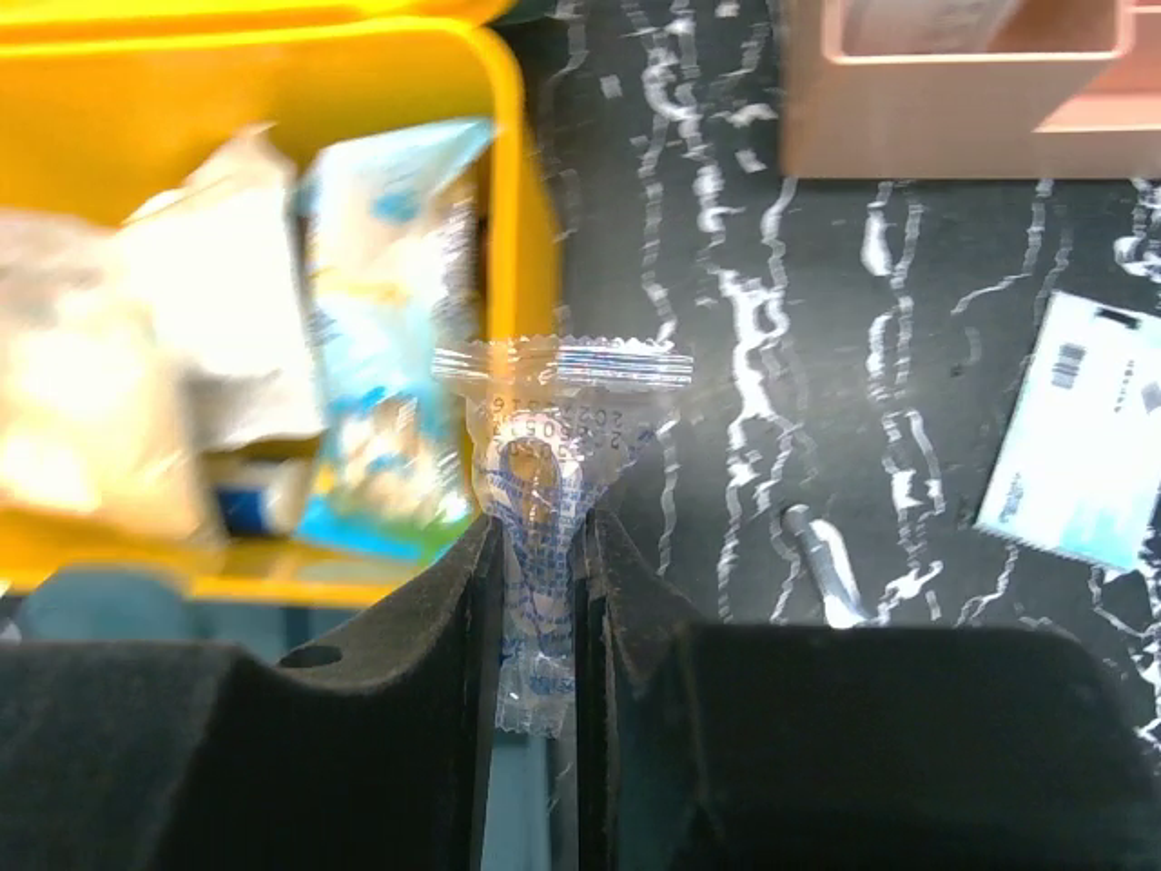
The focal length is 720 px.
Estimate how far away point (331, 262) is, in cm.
21.9
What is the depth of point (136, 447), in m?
0.232
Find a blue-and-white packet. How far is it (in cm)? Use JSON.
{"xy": [1074, 481], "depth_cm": 28.0}
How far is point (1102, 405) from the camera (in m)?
0.280
